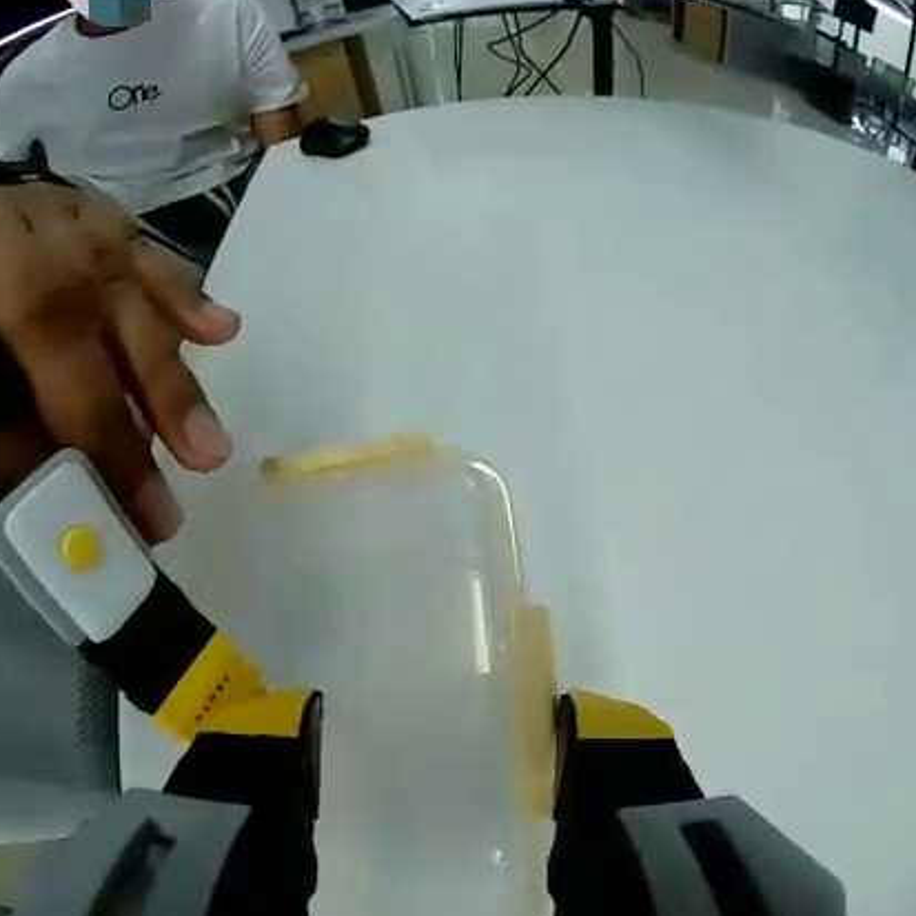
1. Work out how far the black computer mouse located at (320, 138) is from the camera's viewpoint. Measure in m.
about 0.416 meters
